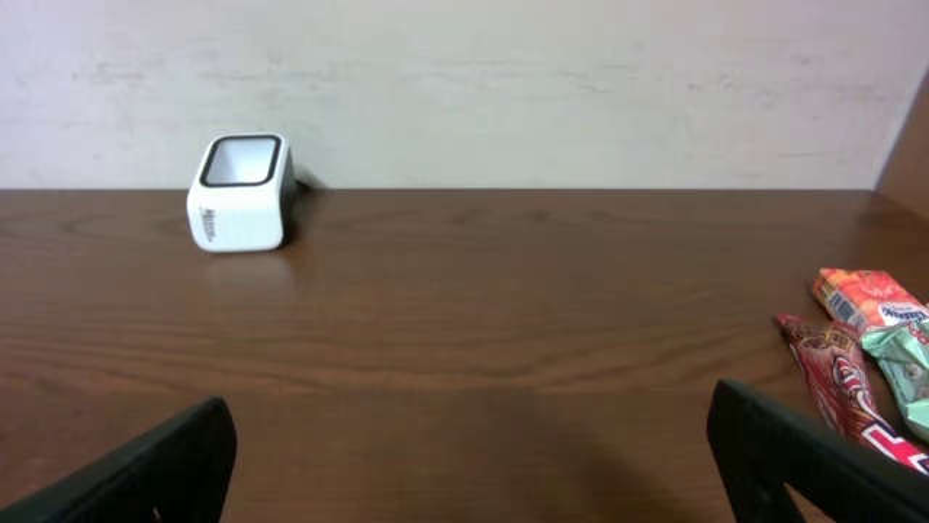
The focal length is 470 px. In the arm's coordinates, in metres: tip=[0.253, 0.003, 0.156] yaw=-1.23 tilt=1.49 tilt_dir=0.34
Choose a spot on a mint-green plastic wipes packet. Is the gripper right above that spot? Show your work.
Mint-green plastic wipes packet: pixel (894, 343)
Spot straight below the gripper: below the image
Gap right in the image ≈ 0.305 m
Gap up in the image ≈ 0.195 m
Image right, in the arm's axes = (cos(yaw), sin(yaw)) = (cos(-1.23), sin(-1.23)) = (0.334, -0.942)
Image up, in the arm's axes = (-sin(yaw), cos(yaw)) = (0.942, 0.334)
Move = gap right × image right + gap up × image up = 0.305 × (0.334, -0.942) + 0.195 × (0.942, 0.334) = (0.286, -0.222) m
Target = tip + move = (0.253, 0.003) + (0.286, -0.222) = (0.539, -0.219) m
Distance to move = √(0.286² + (-0.222)²) = 0.362 m
Lined up (within 0.02 m)? 0.362 ≥ 0.02, so no
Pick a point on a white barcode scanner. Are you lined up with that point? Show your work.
White barcode scanner: pixel (243, 189)
Spot straight below the gripper: below the image
Gap right in the image ≈ -0.214 m
Gap up in the image ≈ 0.363 m
Image right, in the arm's axes = (cos(yaw), sin(yaw)) = (cos(-1.23), sin(-1.23)) = (0.334, -0.942)
Image up, in the arm's axes = (-sin(yaw), cos(yaw)) = (0.942, 0.334)
Move = gap right × image right + gap up × image up = -0.214 × (0.334, -0.942) + 0.363 × (0.942, 0.334) = (0.270, 0.323) m
Target = tip + move = (0.253, 0.003) + (0.270, 0.323) = (0.523, 0.326) m
Distance to move = √(0.270² + 0.323²) = 0.421 m
Lined up (within 0.02 m)? 0.421 ≥ 0.02, so no
